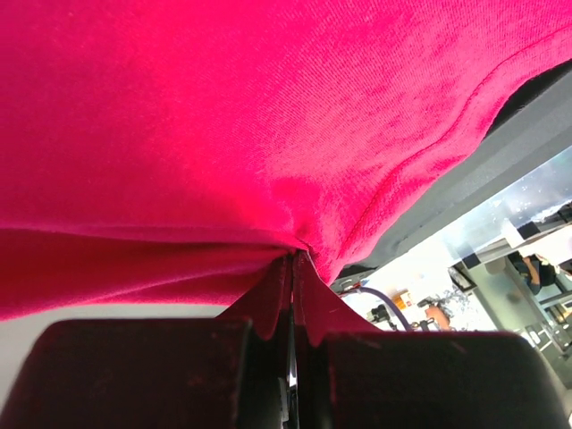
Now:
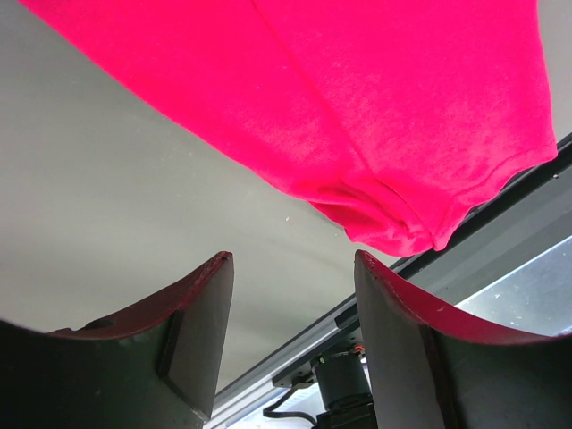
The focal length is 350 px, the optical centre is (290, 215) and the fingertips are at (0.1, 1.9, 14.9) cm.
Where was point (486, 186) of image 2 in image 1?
[456, 137]
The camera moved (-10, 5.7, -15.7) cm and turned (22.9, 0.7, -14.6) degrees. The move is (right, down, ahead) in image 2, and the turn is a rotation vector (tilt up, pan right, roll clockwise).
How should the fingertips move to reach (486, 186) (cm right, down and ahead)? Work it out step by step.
Match in image 1: (456, 137)
Lens distortion: small
Without the rotation = (456, 137) rotated by (-22.9, -0.7, 14.6) degrees = (450, 322)
Shift in y = 322 - 186 = 136 px
Pixels from centre = 322 - 215 = 107 px
Depth = (focal length · move down - pixels from centre · move ahead) / shift = (350 · 5.7 - 107 · (-15.7)) / 136 = (1995 - (-1679.9)) / 136 = 3674.9 / 136 = 27.0 cm
Right of the camera = (x - centre x) · depth / focal length = (486 - 290) · 27.0 / 350 = 15.1 cm
Down from the camera = (y - centre y) · depth / focal length = (186 - 215) · 27.0 / 350 = -2.2 cm
Offset = (right, down, depth) - fingertips = (15.1, -2.2, 27.0) - (0.1, 1.9, 14.9) = (15.0, -4.1, 12.1) cm
Between the fingers? no
